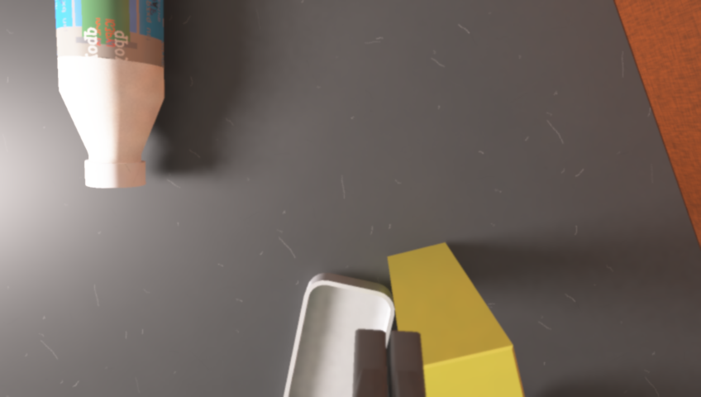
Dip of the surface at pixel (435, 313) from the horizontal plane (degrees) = 90
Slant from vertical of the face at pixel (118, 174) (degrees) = 56
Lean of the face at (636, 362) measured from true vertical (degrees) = 90
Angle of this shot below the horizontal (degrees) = 81
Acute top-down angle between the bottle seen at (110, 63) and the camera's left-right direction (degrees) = 87
